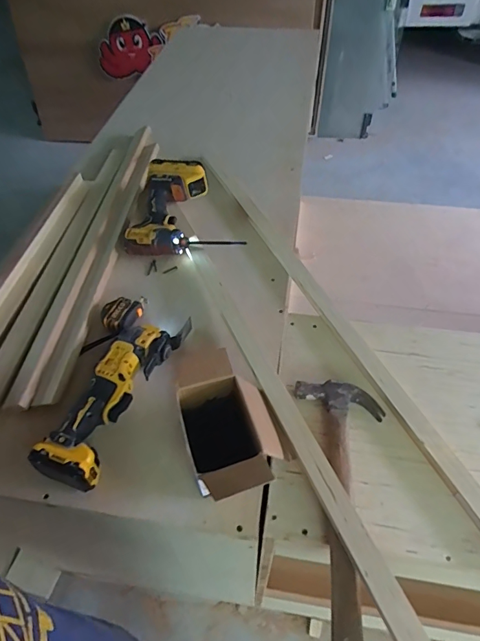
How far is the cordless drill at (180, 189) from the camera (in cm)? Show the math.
Endpoints: (123, 241), (247, 242)
Actual size: about 26.2 cm
Size in the image = sqrt((247 - 123)^2 + (242 - 241)^2) = 124 px
Focal length: about 420 px
Depth = focal length * actual size / size in the image = 420 * 26.2 / 124 = 88.7 cm
